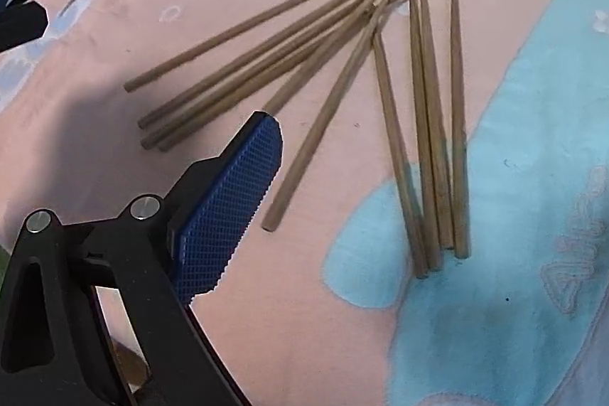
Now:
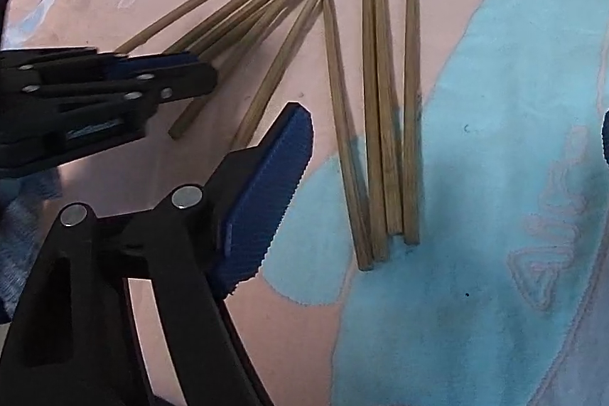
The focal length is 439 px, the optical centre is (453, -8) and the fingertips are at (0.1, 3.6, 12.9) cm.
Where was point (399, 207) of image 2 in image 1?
[451, 226]
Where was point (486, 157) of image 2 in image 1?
[523, 187]
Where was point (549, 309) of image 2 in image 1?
[573, 312]
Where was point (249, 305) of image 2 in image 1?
[311, 308]
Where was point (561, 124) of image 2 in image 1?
[586, 163]
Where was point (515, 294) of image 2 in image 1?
[546, 300]
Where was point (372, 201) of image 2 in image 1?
[426, 220]
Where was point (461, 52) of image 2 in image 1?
[501, 96]
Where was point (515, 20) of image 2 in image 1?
[547, 70]
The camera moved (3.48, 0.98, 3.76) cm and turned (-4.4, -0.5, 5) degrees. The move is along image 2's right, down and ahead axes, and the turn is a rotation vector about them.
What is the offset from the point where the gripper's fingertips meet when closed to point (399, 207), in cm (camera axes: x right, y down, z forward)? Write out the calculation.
Same point in image 1: (451, 226)
Lens distortion: too large to triangulate
Depth by eye ≈ 18.0 cm
Right of the camera ≈ -2.4 cm
Down from the camera ≈ 9.7 cm
From the fingertips = (right, down, depth) − fingertips = (-2.4, 9.7, 18.0) − (0.1, 3.6, 12.9) = (-2.5, 6.1, 5.1) cm
If I closed now, would that point be between the fingertips? no
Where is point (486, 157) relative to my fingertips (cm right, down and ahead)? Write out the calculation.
Same point in image 1: (523, 187)
Lens distortion: too large to triangulate
Depth by eye ≈ 20.0 cm
Right of the camera ≈ 1.6 cm
Down from the camera ≈ 7.9 cm
From the fingertips = (right, down, depth) − fingertips = (1.6, 7.9, 20.0) − (0.1, 3.6, 12.9) = (1.5, 4.3, 7.1) cm
If I closed now, would that point be between the fingertips? no
